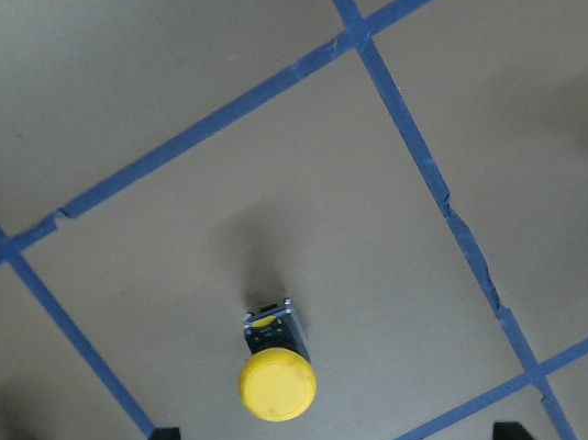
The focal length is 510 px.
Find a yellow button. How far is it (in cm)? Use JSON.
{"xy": [277, 379], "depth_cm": 24.8}
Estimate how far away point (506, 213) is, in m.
0.305
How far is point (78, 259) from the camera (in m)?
0.309
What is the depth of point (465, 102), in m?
0.288
